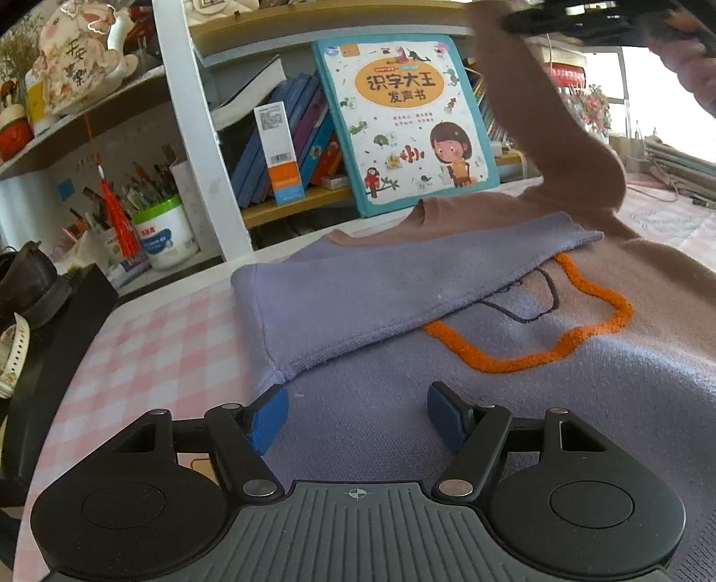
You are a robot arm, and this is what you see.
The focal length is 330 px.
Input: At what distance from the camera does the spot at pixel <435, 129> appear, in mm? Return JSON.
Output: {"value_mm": 443}
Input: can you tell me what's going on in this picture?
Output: a gripper is reaching over a piece of clothing laid out on a checked tablecloth, while another gripper at the top right is by a raised part of the fabric, with cluttered shelves behind.
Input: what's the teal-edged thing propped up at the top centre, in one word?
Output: book
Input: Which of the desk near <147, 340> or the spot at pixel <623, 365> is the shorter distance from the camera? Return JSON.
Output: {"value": "spot at pixel <623, 365>"}
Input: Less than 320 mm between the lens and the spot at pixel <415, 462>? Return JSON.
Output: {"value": true}
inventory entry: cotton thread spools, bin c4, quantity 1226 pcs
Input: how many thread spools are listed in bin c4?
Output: 1226 pcs
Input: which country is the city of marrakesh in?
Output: morocco
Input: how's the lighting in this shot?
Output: it's daylight, with the far right side blown out bright and the shelves a bit dim.
